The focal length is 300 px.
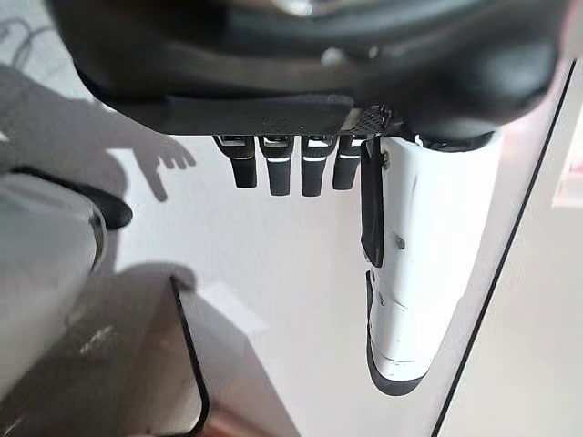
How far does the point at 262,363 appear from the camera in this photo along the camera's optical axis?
0.83 meters

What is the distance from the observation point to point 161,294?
646 mm

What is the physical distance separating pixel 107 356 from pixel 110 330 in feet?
0.17

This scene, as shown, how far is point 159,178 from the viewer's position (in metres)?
0.61

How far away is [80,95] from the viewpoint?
1.697 feet

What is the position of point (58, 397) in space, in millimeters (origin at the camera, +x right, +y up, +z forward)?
(-445, -338, 548)

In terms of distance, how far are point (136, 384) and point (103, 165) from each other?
45.9cm

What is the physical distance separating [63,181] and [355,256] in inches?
31.97

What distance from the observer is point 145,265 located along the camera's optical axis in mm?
619

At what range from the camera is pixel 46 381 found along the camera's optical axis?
0.54 metres

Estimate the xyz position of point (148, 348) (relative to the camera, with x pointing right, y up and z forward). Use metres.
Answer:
(-0.323, -0.287, 0.641)

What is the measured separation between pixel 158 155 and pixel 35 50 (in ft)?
0.78

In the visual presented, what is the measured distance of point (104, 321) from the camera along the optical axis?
0.58 metres

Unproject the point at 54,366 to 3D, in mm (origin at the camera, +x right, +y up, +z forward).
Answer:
(-447, -277, 541)

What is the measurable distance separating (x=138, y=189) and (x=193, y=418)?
42.8cm

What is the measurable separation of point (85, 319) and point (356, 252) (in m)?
0.76

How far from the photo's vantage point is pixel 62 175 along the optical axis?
0.52 meters

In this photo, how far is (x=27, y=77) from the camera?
47.7 centimetres
